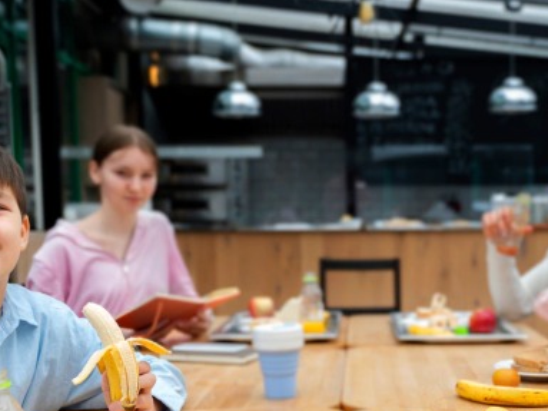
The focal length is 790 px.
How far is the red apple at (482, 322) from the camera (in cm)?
254.1
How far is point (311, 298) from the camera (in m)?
2.686
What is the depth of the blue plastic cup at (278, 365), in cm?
170.0
